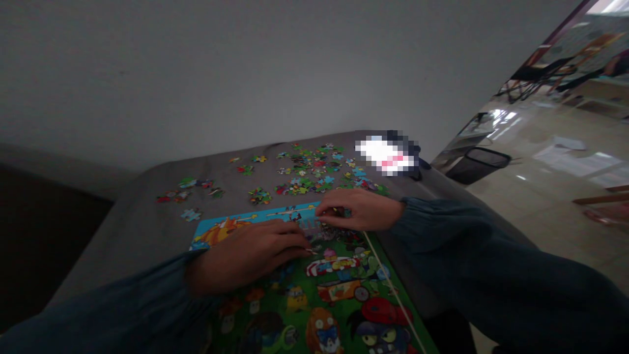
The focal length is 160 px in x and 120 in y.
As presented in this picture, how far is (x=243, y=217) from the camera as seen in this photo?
0.299 m

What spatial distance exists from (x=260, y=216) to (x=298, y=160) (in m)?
0.205

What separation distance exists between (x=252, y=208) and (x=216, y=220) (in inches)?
2.60

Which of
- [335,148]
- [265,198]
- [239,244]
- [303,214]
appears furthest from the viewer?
[335,148]

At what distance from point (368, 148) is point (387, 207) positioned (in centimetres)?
26.6

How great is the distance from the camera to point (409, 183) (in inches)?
13.49

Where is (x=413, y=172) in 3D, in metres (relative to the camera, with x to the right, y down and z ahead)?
(0.205, -0.014, 0.345)

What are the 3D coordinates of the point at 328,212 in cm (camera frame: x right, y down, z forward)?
(1.5, 7.2, 24.5)

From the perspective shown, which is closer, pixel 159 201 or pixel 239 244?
pixel 239 244

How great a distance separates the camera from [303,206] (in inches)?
12.30

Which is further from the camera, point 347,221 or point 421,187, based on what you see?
point 421,187

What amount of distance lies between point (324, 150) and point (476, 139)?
1353 mm

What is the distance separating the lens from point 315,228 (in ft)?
0.897

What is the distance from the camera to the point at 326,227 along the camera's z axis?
274mm

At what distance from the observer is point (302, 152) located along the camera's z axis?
0.442 m

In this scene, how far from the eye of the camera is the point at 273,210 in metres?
0.310

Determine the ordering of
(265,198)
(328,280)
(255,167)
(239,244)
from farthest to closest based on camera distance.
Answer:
(255,167), (265,198), (328,280), (239,244)

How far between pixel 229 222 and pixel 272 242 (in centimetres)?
17.0

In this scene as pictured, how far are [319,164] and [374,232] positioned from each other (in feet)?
0.768

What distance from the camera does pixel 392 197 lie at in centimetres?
32.2

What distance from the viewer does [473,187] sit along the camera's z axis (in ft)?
3.889

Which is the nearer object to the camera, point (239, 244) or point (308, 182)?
point (239, 244)

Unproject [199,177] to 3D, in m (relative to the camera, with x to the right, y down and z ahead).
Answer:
(-0.288, -0.002, 0.380)
